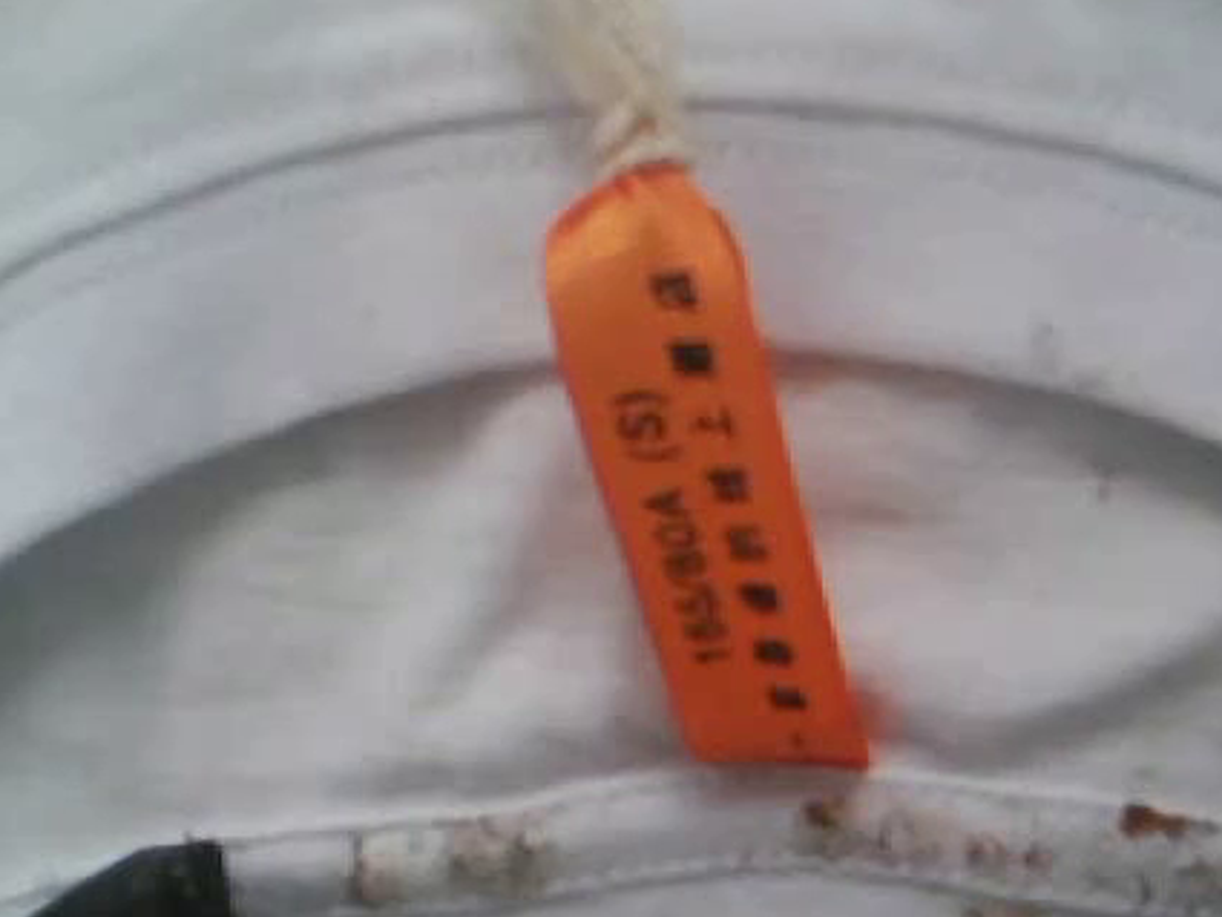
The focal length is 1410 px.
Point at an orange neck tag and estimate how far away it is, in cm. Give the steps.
Pixel: (703, 464)
Opposite edges: (607, 504), (786, 458)
Apparent size = √((786 − 607)² + (504 − 458)²) = 185 px
True size ≈ 1.2 cm
Depth = focal length × true size ÷ apparent size = 1410 × 1.2 ÷ 185 = 9.1 cm
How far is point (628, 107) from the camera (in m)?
0.10
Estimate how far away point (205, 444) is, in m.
0.11
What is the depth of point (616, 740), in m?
0.11
